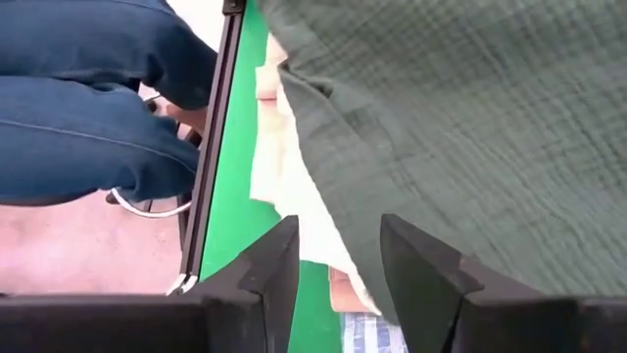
> How far off is pixel (90,272) from whoever took this picture? Write numbers in words.
forty-nine inches
> Estimate depth: pixel (375,175). Write numbers in words.
six inches
> I'm wondering how far pixel (375,175) is from pixel (471,301). Write numbers in words.
four inches
> Report the depth value at pixel (471,301). Write numbers in words.
two inches
> How much greater is the camera distance to pixel (37,283) than to pixel (437,296)? Write numbers in words.
forty-eight inches
